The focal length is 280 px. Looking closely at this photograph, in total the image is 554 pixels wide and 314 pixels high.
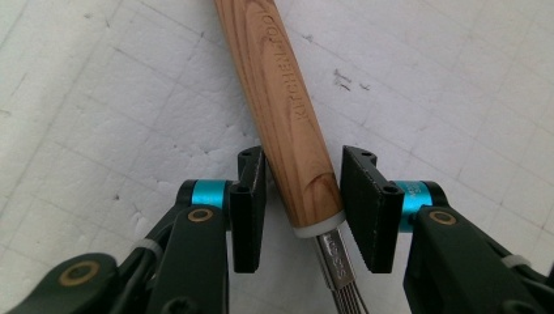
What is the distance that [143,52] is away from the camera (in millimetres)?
99

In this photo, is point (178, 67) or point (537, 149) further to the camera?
point (537, 149)

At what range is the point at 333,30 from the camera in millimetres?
108

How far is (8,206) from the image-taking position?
0.310 feet

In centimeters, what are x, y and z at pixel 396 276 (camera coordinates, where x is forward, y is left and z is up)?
(11.1, -4.7, -4.7)

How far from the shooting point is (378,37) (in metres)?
0.110

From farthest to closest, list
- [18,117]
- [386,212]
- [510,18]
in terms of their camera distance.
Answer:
[510,18]
[18,117]
[386,212]

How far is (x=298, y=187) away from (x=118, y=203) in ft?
0.214

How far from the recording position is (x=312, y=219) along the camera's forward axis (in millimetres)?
79

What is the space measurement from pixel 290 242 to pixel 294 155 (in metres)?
0.044

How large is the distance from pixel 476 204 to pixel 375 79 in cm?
6.8

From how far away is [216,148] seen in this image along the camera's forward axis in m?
0.103

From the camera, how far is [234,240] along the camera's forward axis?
0.223ft

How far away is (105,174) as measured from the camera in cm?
9.8

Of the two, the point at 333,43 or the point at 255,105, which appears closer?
the point at 255,105

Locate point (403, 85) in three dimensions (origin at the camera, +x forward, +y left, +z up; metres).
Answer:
(0.112, -0.050, 0.028)

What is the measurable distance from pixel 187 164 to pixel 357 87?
70mm

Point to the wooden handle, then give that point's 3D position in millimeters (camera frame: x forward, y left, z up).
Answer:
(281, 111), at (78, -1, 12)
